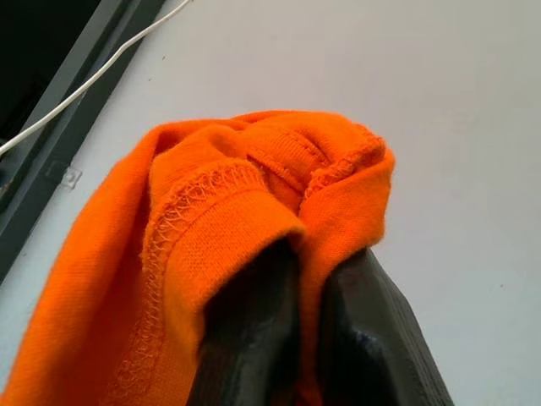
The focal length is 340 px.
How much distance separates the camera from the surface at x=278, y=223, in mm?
The surface at x=278, y=223 has a depth from the camera of 64 mm.
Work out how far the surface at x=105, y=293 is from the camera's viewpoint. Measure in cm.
The surface at x=105, y=293 is at a depth of 8 cm.
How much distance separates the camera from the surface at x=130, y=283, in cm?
The surface at x=130, y=283 sits 8 cm from the camera.
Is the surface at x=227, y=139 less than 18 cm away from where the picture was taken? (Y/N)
Y
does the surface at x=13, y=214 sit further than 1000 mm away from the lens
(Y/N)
N
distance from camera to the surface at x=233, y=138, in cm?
The z-distance from the camera to the surface at x=233, y=138 is 8 cm.
